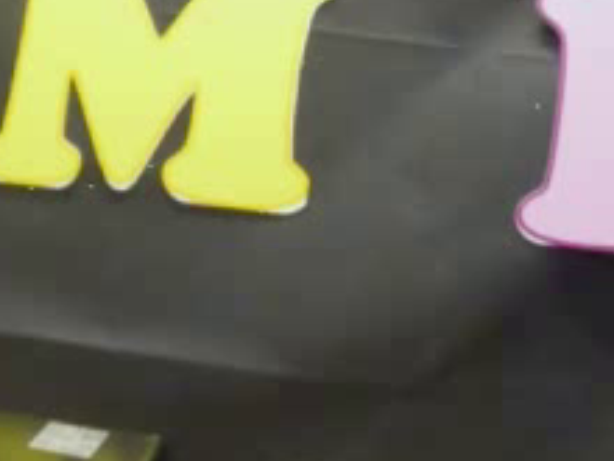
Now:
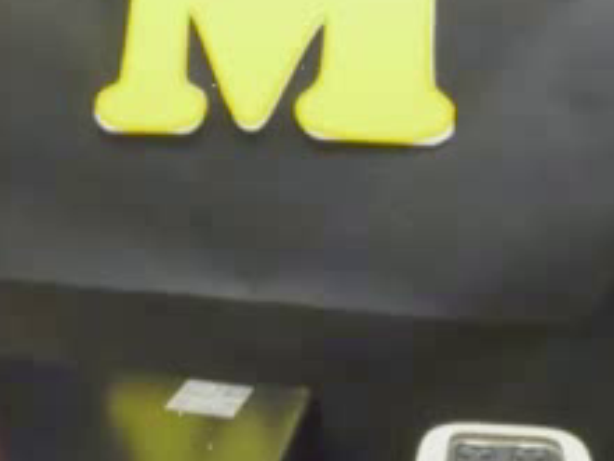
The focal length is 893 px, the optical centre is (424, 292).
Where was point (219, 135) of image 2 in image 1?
[89, 191]
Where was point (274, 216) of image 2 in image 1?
[137, 271]
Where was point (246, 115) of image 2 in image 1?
[117, 175]
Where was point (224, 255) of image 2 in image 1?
[88, 304]
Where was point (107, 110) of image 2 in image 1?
out of view
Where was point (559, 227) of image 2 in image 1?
[396, 294]
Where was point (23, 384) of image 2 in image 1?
out of view
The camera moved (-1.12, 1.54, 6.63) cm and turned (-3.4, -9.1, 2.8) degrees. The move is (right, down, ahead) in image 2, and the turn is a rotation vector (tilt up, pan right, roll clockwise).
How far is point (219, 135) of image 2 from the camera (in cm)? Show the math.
In image 1: (89, 191)
Lens distortion: too large to triangulate
Estimated depth ≈ 81.0 cm
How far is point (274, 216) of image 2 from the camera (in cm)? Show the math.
In image 1: (137, 271)
Lens distortion: too large to triangulate
Estimated depth ≈ 82.1 cm
